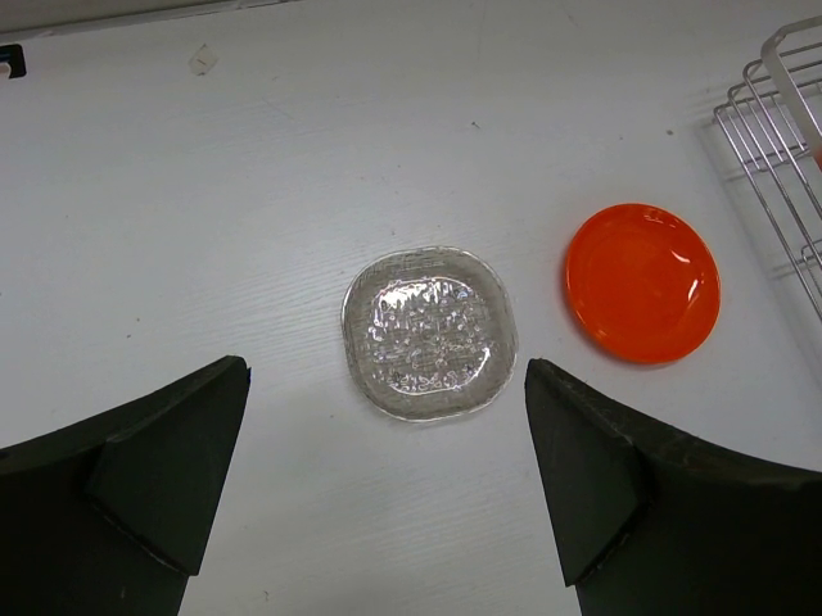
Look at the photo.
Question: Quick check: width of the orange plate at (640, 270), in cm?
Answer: About 15.1 cm across.

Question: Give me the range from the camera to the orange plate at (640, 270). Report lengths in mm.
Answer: 471 mm from the camera.

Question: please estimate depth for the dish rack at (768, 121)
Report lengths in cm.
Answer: It's about 48.8 cm away.

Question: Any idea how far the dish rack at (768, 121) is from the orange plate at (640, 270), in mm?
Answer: Close to 201 mm.

